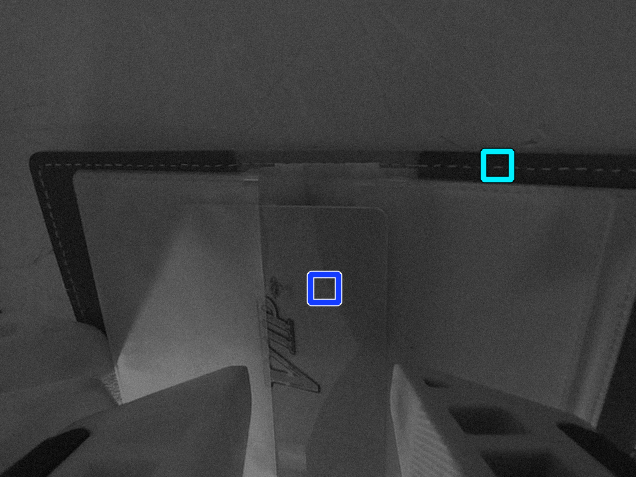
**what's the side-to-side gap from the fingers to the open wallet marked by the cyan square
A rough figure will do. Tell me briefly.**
Something like 0.04 m right.

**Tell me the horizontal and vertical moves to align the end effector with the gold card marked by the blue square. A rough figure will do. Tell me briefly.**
Slide 0.00 m right and 0.02 m up.

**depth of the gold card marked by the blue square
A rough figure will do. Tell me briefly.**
Roughly 0.09 m.

